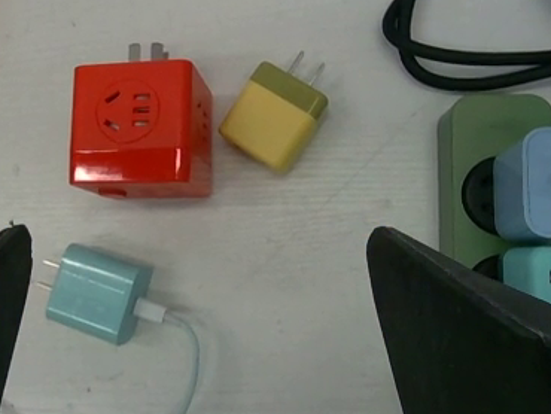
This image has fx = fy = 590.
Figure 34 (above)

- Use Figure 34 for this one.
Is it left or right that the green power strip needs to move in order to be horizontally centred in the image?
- Left.
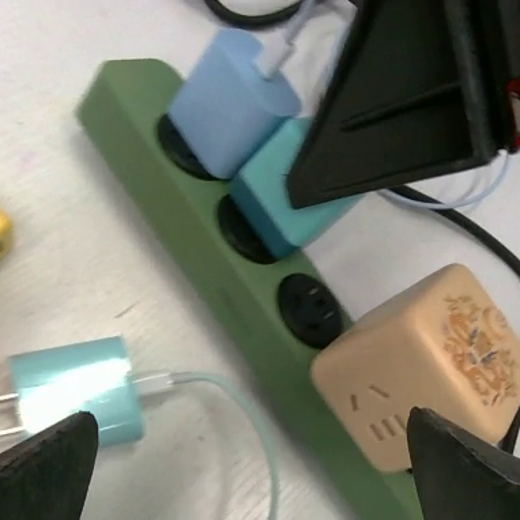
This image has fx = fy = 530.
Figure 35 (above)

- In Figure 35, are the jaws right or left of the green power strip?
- Right.
